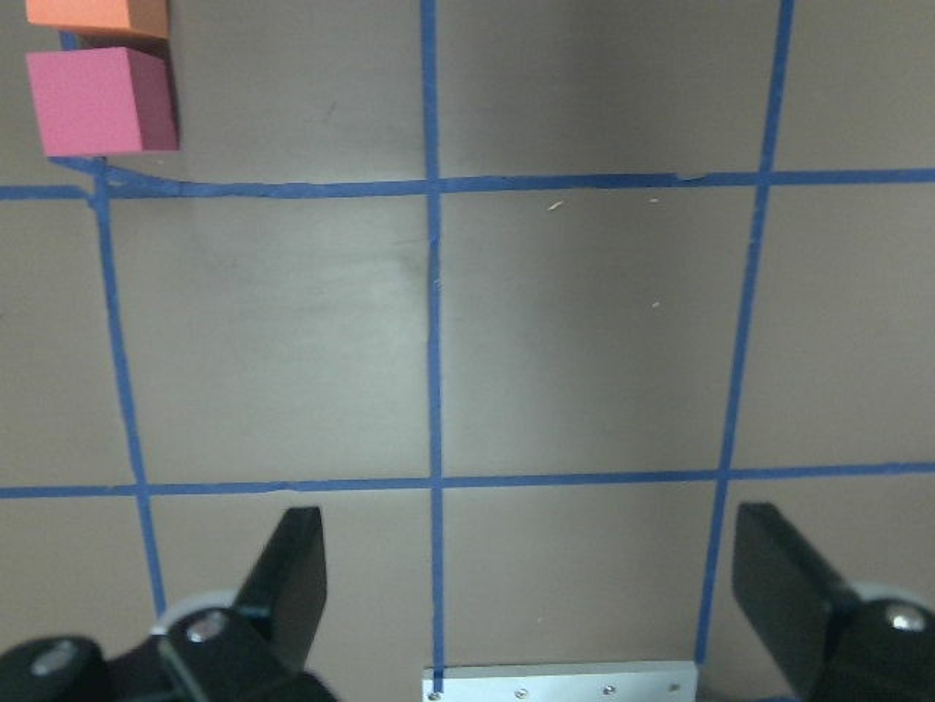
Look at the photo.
What would it take, sideways and vertically, for the arm to point at the purple block? Reply in plain English.
Shift 244 millimetres to the left and 132 millimetres up.
How far ahead of the fingertips, in the direction they point, is the purple block? Reply in plain English.
It's 277 millimetres.
